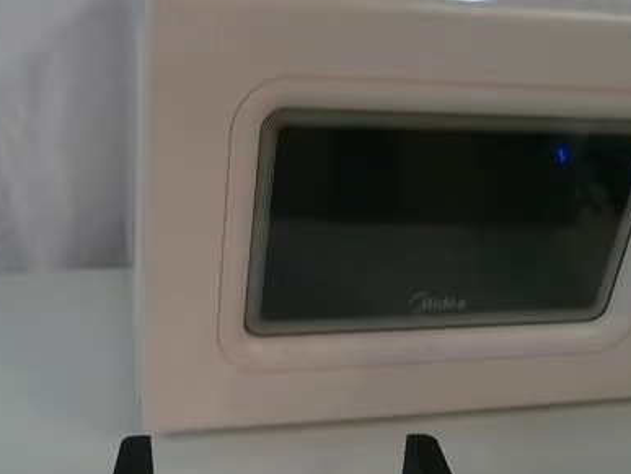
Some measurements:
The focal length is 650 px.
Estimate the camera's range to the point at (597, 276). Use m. The point at (597, 276) sits about 0.410 m away.
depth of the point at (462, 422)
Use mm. 418 mm.
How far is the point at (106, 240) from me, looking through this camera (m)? Approximately 0.620 m.
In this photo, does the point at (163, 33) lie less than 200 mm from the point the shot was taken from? Nope
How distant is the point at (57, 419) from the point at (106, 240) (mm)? About 273 mm, straight-line.
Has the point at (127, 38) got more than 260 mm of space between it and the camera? Yep
